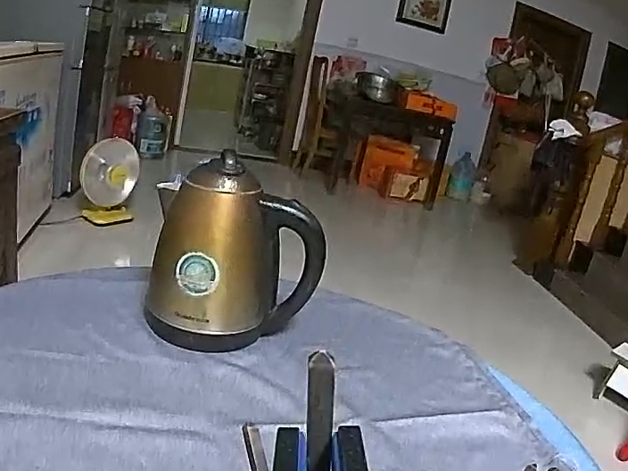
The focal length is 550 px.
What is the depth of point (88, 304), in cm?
70.1
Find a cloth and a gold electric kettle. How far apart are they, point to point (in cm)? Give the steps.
Cloth: pixel (29, 436), depth: about 45.7 cm
Gold electric kettle: pixel (212, 287), depth: about 63.3 cm
Offset in the image plane: about 20.7 cm
Depth offset = 63.3 - 45.7 = 17.6 cm
Total distance = sqrt(offset in the image plane^2 + depth offset^2) = sqrt(20.7^2 + 17.6^2) = 27.2 cm
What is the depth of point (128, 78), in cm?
426.9
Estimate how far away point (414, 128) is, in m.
4.257
